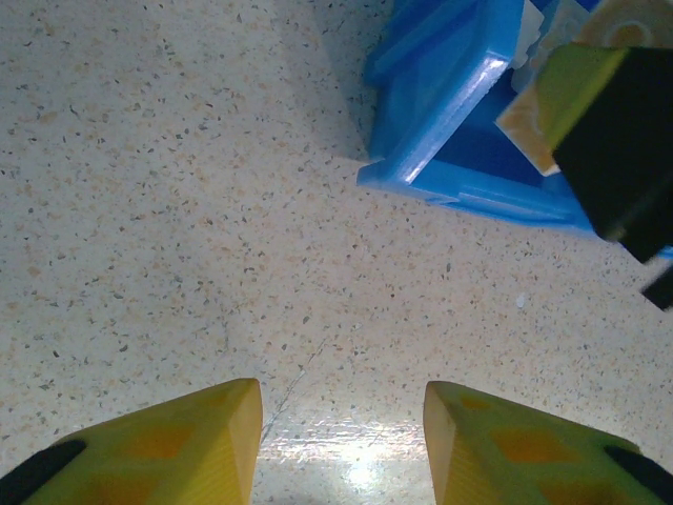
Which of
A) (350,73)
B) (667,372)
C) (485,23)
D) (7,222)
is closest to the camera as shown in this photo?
(485,23)

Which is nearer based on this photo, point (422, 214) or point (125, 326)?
point (125, 326)

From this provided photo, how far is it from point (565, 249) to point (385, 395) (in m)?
0.163

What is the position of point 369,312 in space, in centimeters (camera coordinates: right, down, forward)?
(1.9, 3.6, 24.0)

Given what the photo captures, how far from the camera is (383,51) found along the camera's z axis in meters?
0.200

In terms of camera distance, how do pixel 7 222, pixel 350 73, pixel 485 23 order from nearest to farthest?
1. pixel 485 23
2. pixel 7 222
3. pixel 350 73

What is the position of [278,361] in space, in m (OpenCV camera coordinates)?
(-0.032, 0.060, 0.224)

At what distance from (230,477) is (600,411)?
0.337 metres

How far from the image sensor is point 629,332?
0.315 m

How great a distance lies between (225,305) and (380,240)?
3.68 inches

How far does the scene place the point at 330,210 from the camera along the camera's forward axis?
0.227 metres

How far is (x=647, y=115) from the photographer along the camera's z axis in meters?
0.113

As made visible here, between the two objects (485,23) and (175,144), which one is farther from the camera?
(175,144)

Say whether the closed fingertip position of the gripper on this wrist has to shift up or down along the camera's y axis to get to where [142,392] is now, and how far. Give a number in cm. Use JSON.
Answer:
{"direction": "down", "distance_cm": 3.6}

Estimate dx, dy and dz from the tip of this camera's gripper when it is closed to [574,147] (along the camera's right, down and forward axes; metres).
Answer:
(0.075, -0.068, 0.037)

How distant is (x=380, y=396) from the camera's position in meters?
0.246

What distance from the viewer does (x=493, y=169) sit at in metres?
0.256

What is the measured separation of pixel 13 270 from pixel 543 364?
1.042 ft

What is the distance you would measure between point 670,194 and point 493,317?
6.56 inches

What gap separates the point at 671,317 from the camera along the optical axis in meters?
0.329

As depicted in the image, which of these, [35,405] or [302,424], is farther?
[302,424]

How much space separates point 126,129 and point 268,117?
0.068 meters

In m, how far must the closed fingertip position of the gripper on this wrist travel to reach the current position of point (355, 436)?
0.168

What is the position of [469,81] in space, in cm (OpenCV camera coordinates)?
(4.3, -5.5, 13.2)

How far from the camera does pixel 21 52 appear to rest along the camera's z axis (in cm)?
17.5

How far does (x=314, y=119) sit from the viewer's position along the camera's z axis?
0.220m

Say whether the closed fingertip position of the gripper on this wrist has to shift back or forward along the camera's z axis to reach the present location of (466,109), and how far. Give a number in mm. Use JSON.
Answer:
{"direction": "forward", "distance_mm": 49}
